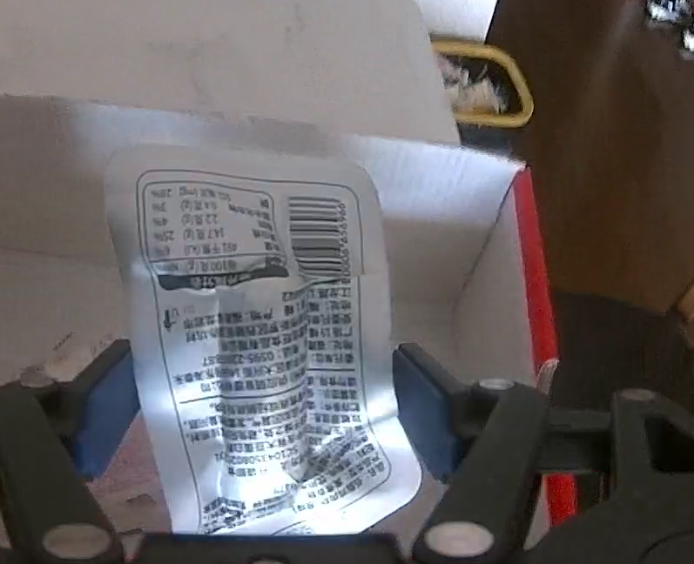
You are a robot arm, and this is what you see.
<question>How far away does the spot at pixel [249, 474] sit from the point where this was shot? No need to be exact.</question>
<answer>0.14 m.</answer>
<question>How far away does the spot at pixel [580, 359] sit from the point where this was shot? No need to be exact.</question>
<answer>0.72 m.</answer>
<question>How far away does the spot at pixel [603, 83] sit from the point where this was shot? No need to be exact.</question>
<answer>1.82 m.</answer>
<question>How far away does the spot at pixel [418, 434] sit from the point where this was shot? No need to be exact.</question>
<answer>0.12 m.</answer>
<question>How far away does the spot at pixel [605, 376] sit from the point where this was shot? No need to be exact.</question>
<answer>0.71 m.</answer>
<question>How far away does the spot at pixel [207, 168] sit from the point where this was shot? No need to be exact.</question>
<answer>0.14 m.</answer>
